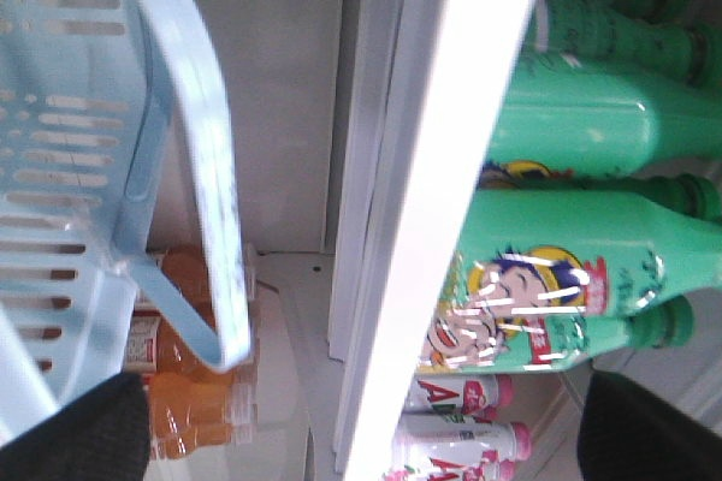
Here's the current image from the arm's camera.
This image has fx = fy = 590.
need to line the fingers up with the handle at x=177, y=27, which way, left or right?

left

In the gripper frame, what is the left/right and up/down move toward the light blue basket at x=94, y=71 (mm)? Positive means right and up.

(-180, 46)

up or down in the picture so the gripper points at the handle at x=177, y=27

up

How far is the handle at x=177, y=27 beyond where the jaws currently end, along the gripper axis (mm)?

60

